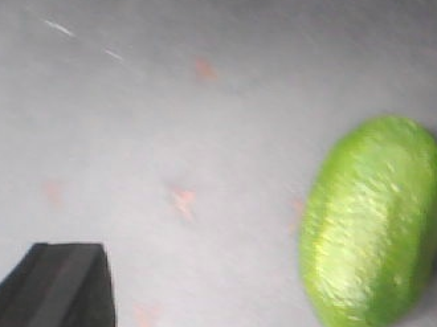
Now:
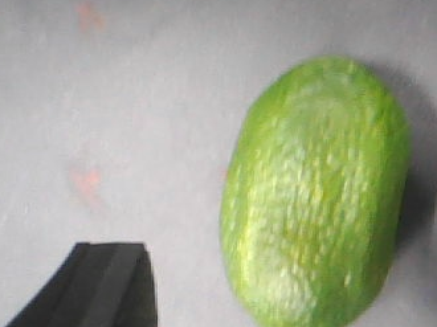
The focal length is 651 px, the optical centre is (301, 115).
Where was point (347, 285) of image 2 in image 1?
[398, 284]
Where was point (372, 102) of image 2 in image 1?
[428, 150]
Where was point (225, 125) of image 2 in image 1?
[302, 164]
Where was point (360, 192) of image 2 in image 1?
[415, 214]
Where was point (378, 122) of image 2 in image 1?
[432, 165]
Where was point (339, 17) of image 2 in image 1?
[401, 91]
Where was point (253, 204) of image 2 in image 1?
[331, 213]
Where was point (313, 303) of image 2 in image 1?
[371, 294]
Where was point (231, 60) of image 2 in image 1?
[312, 114]
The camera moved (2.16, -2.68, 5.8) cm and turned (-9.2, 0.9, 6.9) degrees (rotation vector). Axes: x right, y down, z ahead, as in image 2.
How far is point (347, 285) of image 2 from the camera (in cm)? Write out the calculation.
Same point in image 1: (398, 284)
Lens distortion: small
With the camera's turn undone = (398, 284) rotated by (9.2, -0.9, -6.9) degrees = (398, 164)
Shift in y = 164 - 285 = -121 px
Pixels from centre = 164 - 115 = 49 px
Depth = (focal length · move down - pixels from centre · move ahead) / shift = (651 · (-2.68) - 49 · 5.8) / (-121) = (-1744.68 - 284.2) / (-121) = -2028.88 / (-121) = 16.8 cm
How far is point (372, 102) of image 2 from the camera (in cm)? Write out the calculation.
Same point in image 1: (428, 150)
Lens distortion: small
With the camera's turn undone = (428, 150) rotated by (9.2, -0.9, -6.9) degrees = (415, 30)
Shift in y = 30 - 102 = -72 px
Pixels from centre = 30 - 115 = -85 px
Depth = (focal length · move down - pixels from centre · move ahead) / shift = (651 · (-2.68) - (-85) · 5.8) / (-72) = (-1744.68 - (-493)) / (-72) = -1251.68 / (-72) = 17.4 cm
